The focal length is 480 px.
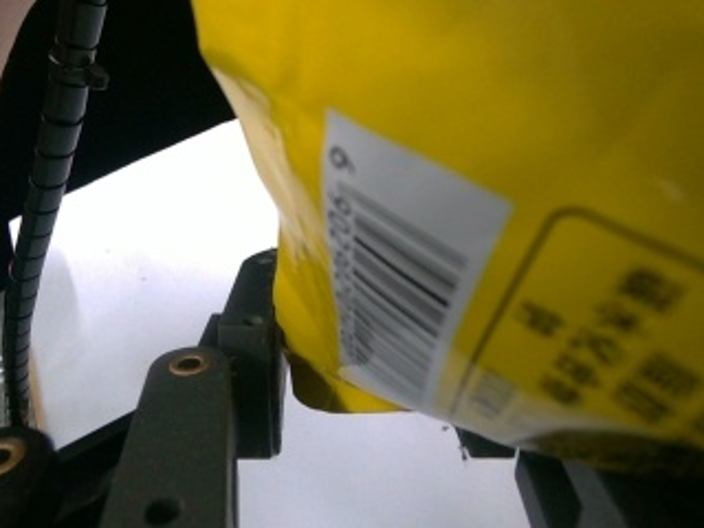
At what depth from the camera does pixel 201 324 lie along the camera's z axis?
249 millimetres

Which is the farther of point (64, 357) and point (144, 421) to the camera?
point (64, 357)

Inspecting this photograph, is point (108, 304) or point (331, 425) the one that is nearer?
point (331, 425)

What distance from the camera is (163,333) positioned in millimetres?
249

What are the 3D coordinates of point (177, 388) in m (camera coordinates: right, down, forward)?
(-0.025, 0.017, 0.065)

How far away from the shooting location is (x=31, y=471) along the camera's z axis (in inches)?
2.07

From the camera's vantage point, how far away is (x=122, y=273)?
283 mm

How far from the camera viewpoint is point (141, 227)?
1.019 feet

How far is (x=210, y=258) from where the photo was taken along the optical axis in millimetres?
282

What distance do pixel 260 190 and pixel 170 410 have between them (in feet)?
0.88

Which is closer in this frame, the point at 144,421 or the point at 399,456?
the point at 144,421

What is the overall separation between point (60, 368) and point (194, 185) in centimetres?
15.1

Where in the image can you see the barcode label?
(403, 298)

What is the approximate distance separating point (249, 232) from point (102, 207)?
0.12m

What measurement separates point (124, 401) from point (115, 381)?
14 millimetres

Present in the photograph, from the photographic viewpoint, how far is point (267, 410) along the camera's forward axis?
7.9cm

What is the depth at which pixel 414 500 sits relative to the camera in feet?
0.60

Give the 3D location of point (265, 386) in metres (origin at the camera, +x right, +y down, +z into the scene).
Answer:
(-0.015, 0.020, 0.078)
